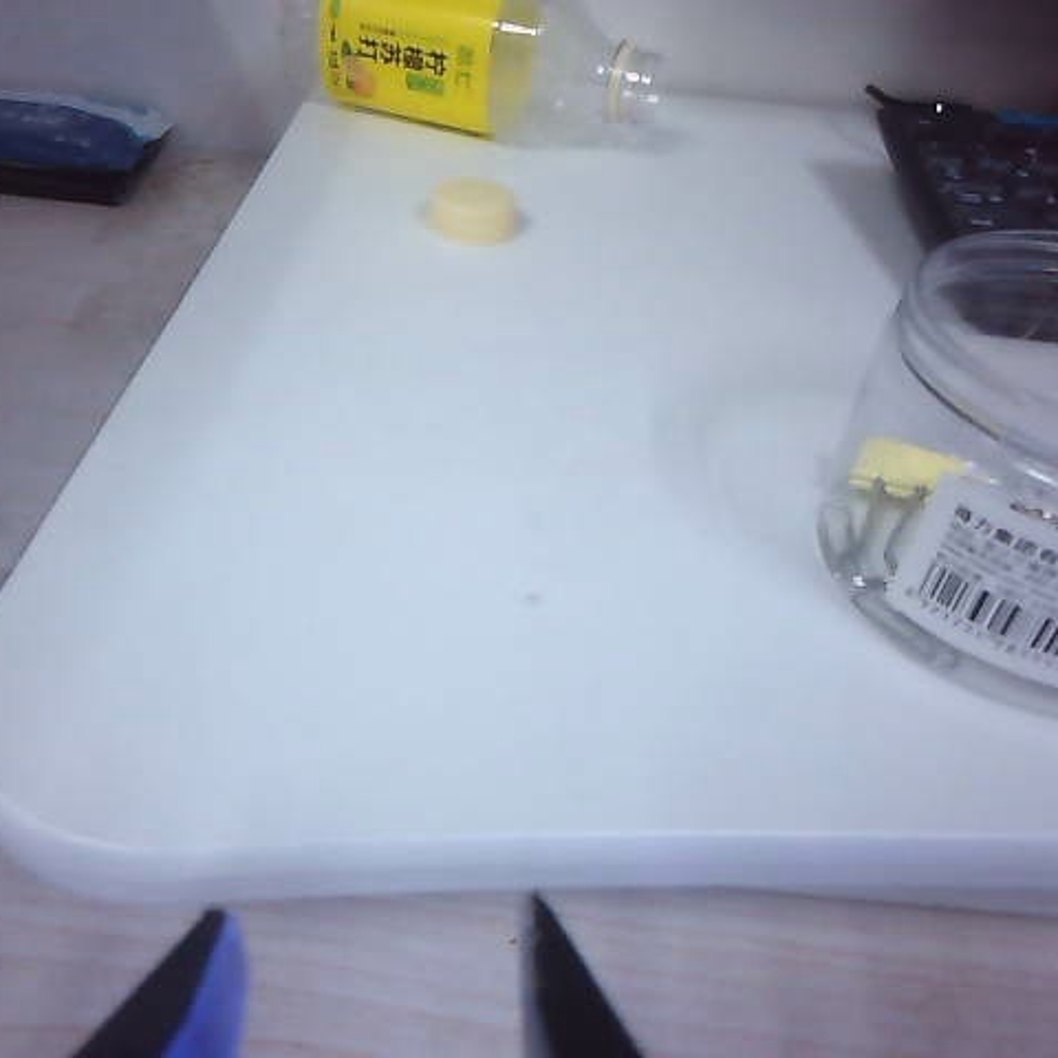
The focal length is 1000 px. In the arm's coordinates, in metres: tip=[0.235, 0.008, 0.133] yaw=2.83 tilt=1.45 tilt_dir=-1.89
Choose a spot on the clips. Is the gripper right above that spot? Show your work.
Clips: pixel (902, 468)
Spot straight below the gripper: below the image
Offset right in the image ≈ 0.098 m
Offset up in the image ≈ 0.124 m
Image right, in the arm's axes = (cos(yaw), sin(yaw)) = (cos(2.83), sin(2.83)) = (-0.952, 0.307)
Image up, in the arm's axes = (-sin(yaw), cos(yaw)) = (-0.307, -0.952)
Move = offset right × image right + offset up × image up = 0.098 × (-0.952, 0.307) + 0.124 × (-0.307, -0.952) = (-0.131, -0.088) m
Goal = tip + move = (0.235, 0.008) + (-0.131, -0.088) = (0.104, -0.080) m
Distance to move = √((-0.131)² + (-0.088)²) = 0.158 m
Lined up (within 0.02 m)? 0.158 ≥ 0.02, so no
